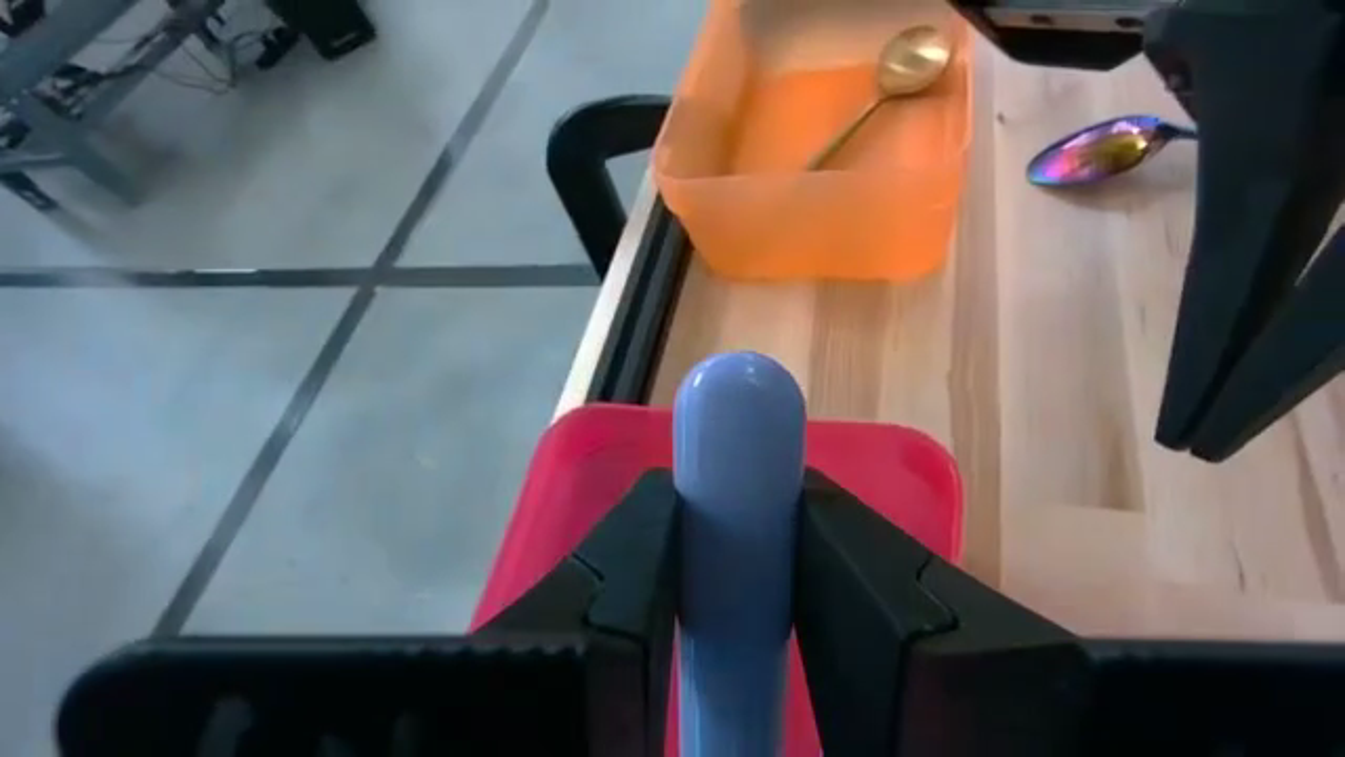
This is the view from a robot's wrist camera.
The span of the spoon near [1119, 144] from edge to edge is 0.9 inches.
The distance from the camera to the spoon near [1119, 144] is 11.5 inches.
